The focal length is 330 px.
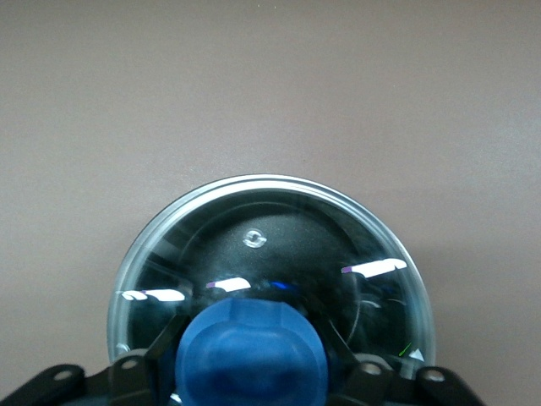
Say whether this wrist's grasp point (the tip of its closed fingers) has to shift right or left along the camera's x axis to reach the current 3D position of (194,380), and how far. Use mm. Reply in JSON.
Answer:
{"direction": "left", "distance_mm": 19}

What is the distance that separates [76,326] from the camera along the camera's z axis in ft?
0.864

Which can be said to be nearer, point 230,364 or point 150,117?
point 230,364

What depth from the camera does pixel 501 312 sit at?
0.259 metres

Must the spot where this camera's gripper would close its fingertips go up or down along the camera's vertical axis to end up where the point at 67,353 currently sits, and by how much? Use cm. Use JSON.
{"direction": "down", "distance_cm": 5.6}

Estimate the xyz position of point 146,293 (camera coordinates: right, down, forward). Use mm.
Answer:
(-70, 48, 181)

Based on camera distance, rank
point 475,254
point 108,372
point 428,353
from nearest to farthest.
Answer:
1. point 108,372
2. point 428,353
3. point 475,254

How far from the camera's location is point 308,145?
0.269 m

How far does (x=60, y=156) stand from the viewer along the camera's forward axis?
271 mm

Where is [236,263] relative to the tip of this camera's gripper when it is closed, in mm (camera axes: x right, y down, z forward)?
(-11, -30, 25)

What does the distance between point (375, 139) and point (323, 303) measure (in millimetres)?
149

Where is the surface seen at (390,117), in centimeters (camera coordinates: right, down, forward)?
(9.6, -7.3, 26.9)

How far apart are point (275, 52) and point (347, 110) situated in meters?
0.078

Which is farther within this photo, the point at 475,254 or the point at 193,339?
the point at 475,254

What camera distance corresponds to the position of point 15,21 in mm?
277

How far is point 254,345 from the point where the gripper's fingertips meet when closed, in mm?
40

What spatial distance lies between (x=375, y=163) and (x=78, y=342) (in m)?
0.282

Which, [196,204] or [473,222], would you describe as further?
[473,222]

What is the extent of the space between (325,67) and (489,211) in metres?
0.180

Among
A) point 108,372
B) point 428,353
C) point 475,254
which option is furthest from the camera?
point 475,254

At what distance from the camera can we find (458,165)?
10.49 inches

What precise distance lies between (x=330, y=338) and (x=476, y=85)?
0.827 feet

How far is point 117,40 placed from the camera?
276 mm

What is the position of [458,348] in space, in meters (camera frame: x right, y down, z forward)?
(0.148, 0.112, 0.258)

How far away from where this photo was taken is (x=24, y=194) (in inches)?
10.62

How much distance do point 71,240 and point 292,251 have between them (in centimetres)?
19.4

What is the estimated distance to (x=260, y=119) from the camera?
0.271m
